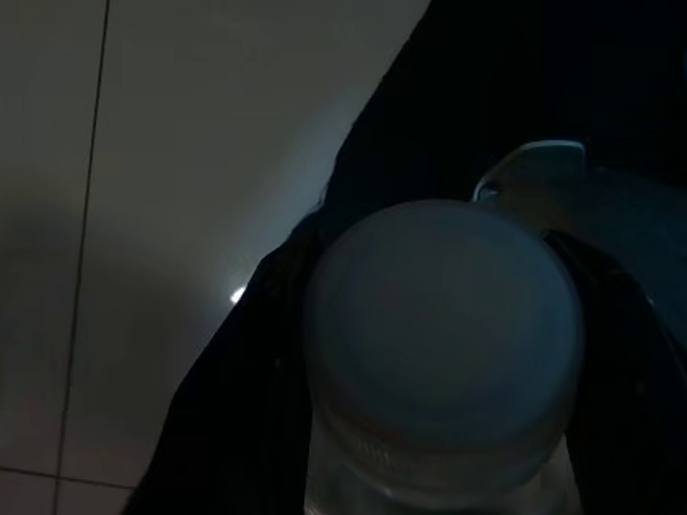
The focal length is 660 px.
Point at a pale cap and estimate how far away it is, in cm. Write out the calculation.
Position in the image: (441, 331)
Edges: (443, 201), (443, 506)
Size in pixels = 506 - 201 = 305 px
True size: about 4.0 cm
Distance = focal length * true size / size in pixels = 660 * 4.0 / 305 = 8.7 cm
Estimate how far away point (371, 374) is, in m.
0.08
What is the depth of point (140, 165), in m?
0.69
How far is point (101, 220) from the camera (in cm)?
70.1
